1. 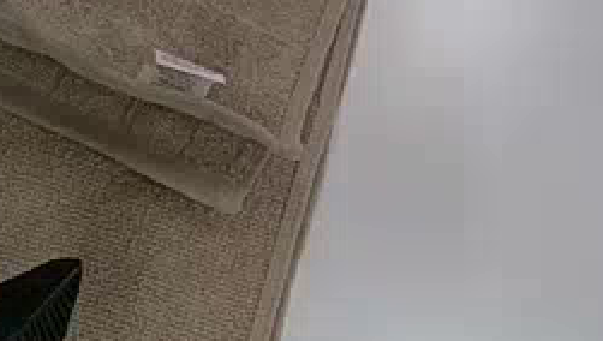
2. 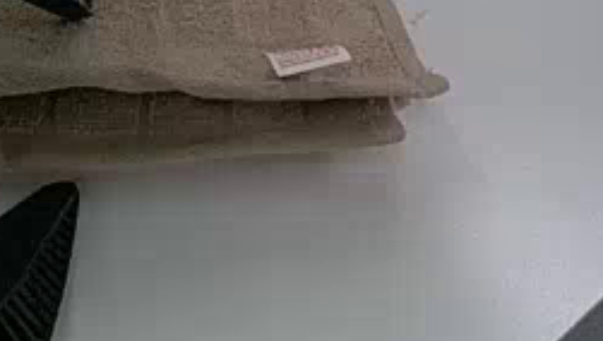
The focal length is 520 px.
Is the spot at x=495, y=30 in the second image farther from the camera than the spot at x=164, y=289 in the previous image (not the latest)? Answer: Yes
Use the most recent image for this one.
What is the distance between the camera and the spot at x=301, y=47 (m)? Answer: 0.204 metres
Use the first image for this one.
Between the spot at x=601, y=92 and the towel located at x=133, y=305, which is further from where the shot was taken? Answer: The spot at x=601, y=92
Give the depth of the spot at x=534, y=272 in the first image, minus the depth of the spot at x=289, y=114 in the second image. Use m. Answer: 0.087 metres
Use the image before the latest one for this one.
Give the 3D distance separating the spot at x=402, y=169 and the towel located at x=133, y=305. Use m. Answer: 0.140 metres
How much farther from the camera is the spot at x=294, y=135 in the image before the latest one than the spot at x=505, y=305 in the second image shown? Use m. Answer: 0.044 metres
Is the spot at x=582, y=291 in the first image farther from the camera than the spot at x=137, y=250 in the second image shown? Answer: Yes
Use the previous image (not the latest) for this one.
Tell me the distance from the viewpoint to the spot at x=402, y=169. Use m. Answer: 0.264 metres
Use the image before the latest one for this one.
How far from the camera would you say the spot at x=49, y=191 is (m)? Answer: 0.201 metres
